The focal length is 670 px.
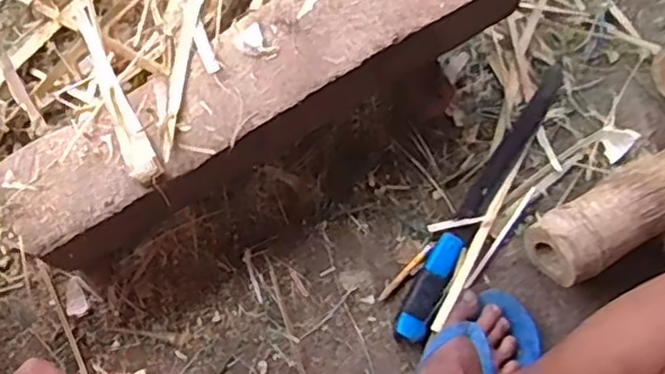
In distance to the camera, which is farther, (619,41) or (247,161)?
(619,41)

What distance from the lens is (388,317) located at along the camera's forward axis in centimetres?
79.1

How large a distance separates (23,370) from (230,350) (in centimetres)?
41.3

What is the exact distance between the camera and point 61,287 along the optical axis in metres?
0.728

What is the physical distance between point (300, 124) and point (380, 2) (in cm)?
17.0

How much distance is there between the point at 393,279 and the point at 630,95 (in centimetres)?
37.8

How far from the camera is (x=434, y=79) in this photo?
78.3 centimetres

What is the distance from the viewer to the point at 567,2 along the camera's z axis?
0.961 m

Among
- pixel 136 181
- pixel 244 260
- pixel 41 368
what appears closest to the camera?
pixel 41 368

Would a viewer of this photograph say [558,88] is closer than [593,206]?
No

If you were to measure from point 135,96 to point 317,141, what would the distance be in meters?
0.239

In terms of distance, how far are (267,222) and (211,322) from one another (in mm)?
136

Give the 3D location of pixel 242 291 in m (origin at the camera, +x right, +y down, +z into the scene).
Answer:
(-0.106, 0.122, 0.766)

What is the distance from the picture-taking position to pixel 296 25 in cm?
68.9

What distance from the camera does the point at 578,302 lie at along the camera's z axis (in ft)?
2.769

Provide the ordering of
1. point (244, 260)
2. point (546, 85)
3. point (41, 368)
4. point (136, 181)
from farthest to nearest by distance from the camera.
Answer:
1. point (546, 85)
2. point (244, 260)
3. point (136, 181)
4. point (41, 368)

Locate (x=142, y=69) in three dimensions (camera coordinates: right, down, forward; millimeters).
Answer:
(-232, -142, 803)

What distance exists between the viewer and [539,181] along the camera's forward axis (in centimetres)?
87.6

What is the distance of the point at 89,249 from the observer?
72.7cm

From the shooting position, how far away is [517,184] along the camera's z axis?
86.9 centimetres

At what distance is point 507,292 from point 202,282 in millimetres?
364

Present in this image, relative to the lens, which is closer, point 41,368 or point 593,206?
point 41,368

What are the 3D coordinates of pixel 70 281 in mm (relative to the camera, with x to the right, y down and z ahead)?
(-305, 108, 730)
